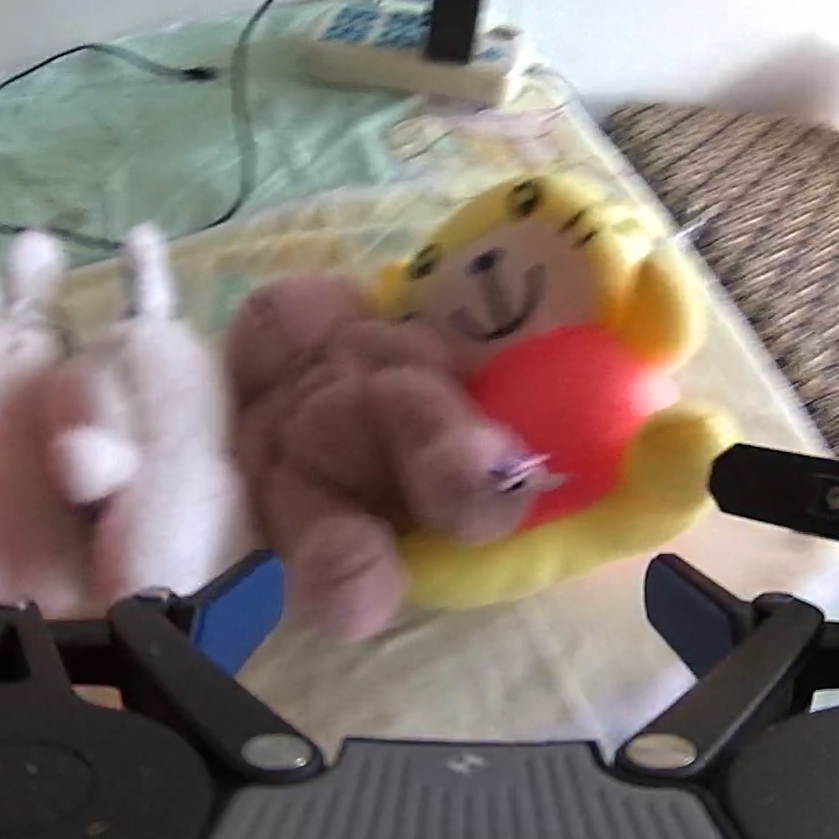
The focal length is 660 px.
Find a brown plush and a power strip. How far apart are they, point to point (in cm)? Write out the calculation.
Brown plush: pixel (361, 434), depth ≈ 22.2 cm
Power strip: pixel (365, 41), depth ≈ 42.6 cm
Gap in the image plane ≈ 27.9 cm
Depth gap = 42.6 − 22.2 = 20.4 cm
Straight-line distance = √(gap in the image plane² + depth gap²) = √(27.9² + 20.4²) = 34.6 cm
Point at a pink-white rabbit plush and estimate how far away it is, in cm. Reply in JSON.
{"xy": [9, 541], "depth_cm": 19.5}
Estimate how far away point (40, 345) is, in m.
0.215
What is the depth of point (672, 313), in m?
0.228
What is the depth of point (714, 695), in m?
0.070
